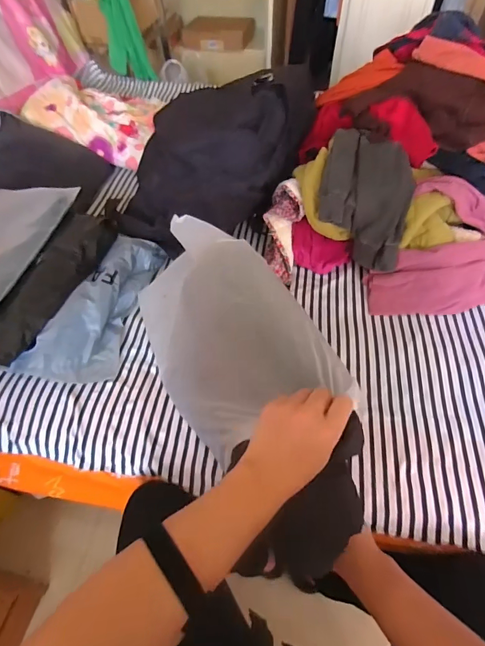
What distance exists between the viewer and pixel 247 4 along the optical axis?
2.043 m

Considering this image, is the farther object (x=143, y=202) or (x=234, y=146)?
(x=143, y=202)

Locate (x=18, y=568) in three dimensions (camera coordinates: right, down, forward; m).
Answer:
(-0.569, 0.621, 0.937)

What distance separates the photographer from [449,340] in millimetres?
780

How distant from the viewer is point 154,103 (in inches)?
50.84

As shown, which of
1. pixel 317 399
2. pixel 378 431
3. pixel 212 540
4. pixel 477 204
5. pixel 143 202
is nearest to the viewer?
pixel 212 540

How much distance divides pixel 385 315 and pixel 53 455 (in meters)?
0.737

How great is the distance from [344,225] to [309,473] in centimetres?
61.8

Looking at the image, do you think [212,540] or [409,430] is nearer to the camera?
[212,540]

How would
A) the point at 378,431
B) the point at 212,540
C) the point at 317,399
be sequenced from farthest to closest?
the point at 378,431 > the point at 317,399 > the point at 212,540

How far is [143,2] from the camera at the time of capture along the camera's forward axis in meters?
1.583

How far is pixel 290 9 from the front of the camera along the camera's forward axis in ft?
6.383

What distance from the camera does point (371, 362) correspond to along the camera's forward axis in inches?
29.71

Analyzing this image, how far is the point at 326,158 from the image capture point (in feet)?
2.722

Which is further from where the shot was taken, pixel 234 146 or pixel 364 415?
pixel 234 146

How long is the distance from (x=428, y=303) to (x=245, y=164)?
20.36 inches

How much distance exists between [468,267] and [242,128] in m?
0.580

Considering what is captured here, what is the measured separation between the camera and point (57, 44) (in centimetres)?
126.1

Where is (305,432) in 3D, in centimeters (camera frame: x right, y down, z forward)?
(6.6, 11.4, 38.8)

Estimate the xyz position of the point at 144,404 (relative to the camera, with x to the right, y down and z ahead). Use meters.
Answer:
(-0.190, 0.157, 0.706)

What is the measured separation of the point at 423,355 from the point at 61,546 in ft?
3.436

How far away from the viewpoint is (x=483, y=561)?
0.564 m

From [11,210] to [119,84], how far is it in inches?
37.68
